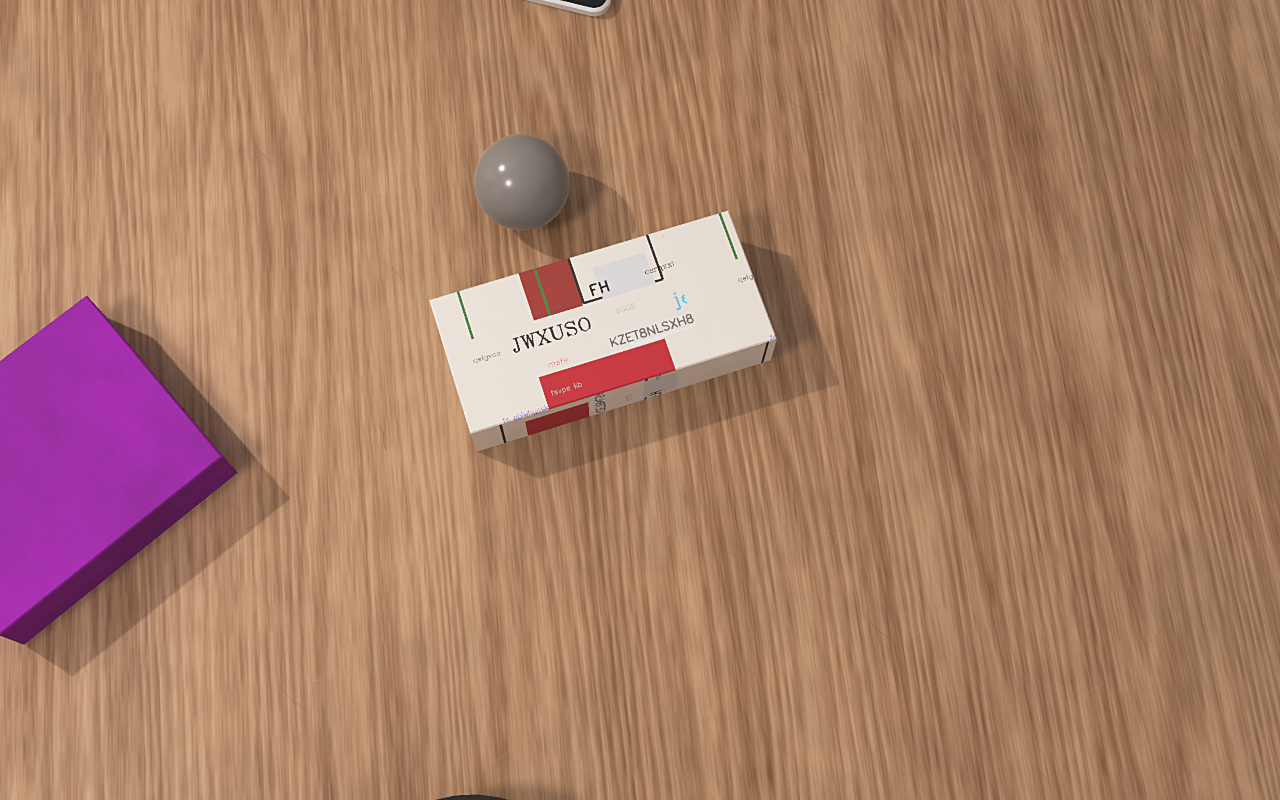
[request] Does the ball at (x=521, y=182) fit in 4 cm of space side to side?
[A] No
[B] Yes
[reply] A
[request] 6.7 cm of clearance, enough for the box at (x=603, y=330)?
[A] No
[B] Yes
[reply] A
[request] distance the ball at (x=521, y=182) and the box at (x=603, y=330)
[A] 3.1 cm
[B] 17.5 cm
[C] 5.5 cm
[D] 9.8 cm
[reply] D
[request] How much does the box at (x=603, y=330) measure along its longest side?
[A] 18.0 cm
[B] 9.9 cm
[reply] A
